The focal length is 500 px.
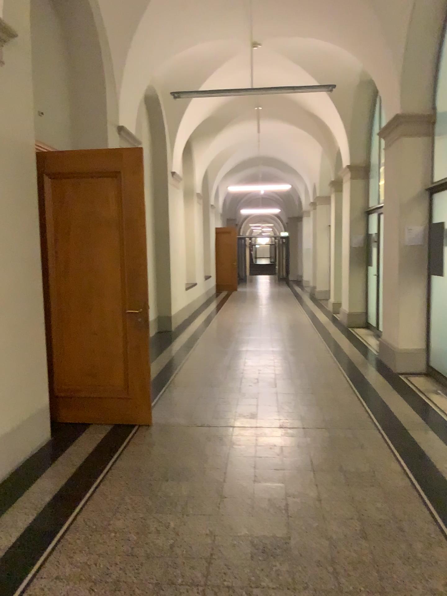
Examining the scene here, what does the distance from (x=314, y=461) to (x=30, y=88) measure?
3.40m

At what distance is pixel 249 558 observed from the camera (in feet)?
8.01

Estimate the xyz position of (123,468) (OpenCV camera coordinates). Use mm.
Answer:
(-703, 1195, 3453)

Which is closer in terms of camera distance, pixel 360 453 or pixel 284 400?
pixel 360 453

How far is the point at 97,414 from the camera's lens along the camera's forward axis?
4363 mm

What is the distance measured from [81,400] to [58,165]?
2.05 meters

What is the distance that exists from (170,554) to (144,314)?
2.16 metres

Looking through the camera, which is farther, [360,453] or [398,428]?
[398,428]

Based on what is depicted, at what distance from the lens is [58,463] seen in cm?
355

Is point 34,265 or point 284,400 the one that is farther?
point 284,400

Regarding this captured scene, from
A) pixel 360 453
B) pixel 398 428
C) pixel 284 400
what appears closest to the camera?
pixel 360 453

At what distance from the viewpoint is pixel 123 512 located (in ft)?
9.44

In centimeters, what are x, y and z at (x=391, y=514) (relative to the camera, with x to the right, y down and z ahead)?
(95, 124, 283)

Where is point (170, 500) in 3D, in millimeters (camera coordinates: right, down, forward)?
(-329, 1233, 2996)

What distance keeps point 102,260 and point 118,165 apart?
2.66ft

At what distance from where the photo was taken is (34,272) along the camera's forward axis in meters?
3.76

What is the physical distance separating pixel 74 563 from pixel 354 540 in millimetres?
1412

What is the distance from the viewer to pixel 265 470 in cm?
338

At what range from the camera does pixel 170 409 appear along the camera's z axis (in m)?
4.70

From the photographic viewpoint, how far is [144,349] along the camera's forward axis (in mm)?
4270

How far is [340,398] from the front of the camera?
191 inches

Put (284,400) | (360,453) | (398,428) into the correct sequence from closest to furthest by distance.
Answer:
1. (360,453)
2. (398,428)
3. (284,400)

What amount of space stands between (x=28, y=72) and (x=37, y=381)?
228 cm
